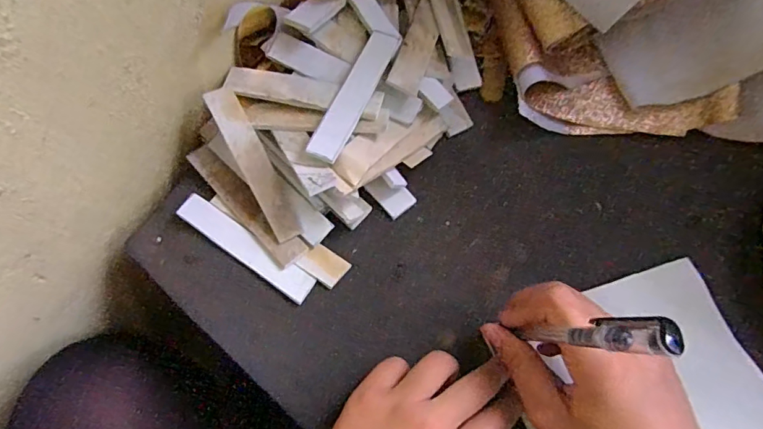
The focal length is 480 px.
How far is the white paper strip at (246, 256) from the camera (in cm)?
32.7
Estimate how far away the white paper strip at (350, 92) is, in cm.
30.8
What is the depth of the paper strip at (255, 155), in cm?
31.6
